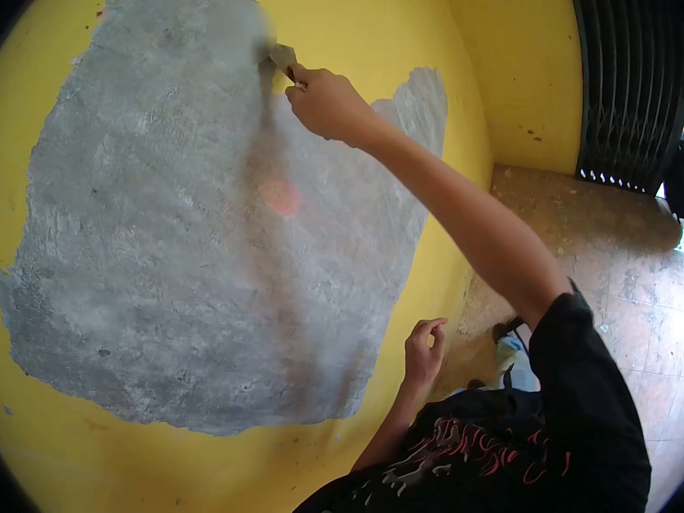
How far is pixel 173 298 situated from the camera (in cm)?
24.9

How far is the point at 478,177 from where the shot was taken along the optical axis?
1679mm

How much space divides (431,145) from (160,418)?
35.26 inches

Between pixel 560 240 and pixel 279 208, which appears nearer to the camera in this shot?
pixel 279 208

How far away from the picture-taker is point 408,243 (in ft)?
2.21

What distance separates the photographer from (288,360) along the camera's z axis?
40.8 cm

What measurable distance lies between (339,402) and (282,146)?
1.796ft

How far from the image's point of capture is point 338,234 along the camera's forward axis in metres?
0.46

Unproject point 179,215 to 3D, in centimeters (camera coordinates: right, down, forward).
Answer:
(-17.6, -4.3, 24.2)

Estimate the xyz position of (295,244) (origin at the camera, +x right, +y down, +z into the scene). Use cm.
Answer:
(-6.8, -1.7, 38.2)

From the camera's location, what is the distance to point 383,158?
0.749 feet

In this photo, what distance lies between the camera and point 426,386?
410 millimetres

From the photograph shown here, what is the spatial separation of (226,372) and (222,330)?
0.220ft

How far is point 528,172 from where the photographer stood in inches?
56.92

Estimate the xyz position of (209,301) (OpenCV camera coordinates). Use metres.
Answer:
(-0.161, 0.056, 0.288)

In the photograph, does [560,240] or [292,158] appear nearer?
[292,158]

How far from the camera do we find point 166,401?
243mm

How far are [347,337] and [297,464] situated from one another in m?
0.35

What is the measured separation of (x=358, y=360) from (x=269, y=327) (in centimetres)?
29.9

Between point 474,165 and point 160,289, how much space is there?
1.96m
